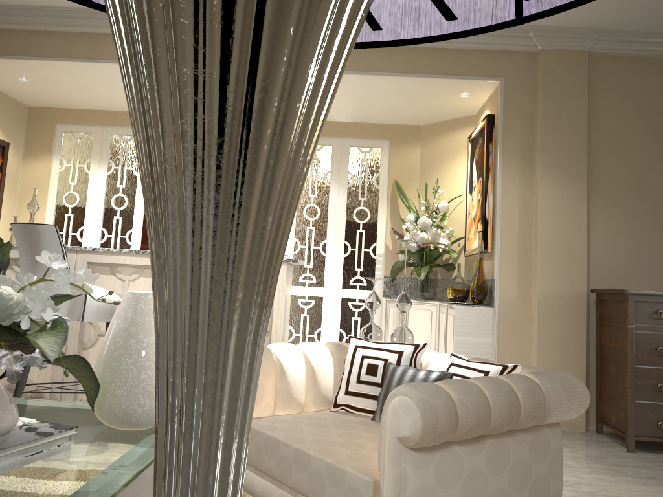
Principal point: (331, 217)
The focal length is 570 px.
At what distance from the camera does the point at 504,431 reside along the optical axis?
1.39 m

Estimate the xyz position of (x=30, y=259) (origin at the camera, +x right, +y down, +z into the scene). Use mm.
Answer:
(-1295, 178, 2464)

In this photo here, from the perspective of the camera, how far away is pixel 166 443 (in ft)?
0.59

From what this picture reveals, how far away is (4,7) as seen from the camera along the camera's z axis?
12.0ft

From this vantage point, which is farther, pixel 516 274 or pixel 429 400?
pixel 516 274

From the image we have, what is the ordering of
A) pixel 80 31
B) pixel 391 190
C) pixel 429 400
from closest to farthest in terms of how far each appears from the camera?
1. pixel 429 400
2. pixel 80 31
3. pixel 391 190

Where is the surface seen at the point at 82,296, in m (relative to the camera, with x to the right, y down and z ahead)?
(-1.08, 0.34, 2.48)

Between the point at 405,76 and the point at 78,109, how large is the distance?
2810 mm

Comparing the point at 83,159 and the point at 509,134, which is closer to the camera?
the point at 509,134

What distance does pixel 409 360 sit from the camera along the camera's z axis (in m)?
1.79

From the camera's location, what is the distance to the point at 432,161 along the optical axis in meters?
4.52

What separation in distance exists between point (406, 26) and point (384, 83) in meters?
3.39

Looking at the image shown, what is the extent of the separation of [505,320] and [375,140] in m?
1.89

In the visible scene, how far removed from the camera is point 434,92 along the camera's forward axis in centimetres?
386

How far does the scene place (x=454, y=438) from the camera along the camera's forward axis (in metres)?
1.23

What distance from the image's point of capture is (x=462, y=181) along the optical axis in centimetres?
429

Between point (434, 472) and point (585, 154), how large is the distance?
2.73 m

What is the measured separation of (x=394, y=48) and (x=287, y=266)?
1570 mm

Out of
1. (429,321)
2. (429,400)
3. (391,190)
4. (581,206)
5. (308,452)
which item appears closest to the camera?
(429,400)

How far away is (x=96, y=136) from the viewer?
4.73m

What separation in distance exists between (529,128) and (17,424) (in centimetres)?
309

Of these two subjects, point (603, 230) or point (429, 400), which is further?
point (603, 230)

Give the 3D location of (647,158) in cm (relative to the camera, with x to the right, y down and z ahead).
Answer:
(192, -36, 348)
